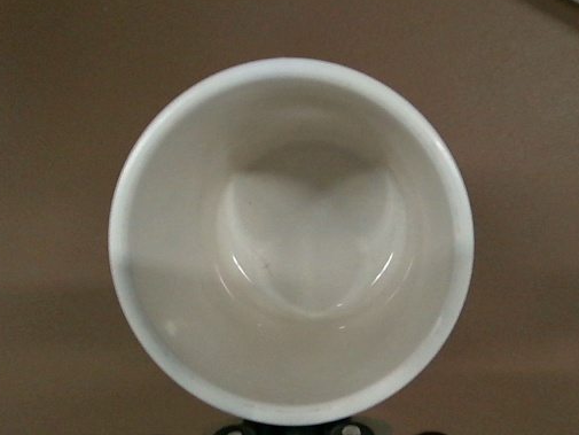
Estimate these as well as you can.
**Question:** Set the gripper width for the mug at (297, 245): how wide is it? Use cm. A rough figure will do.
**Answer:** 10 cm

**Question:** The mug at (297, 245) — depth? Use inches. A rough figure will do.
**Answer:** 7 in

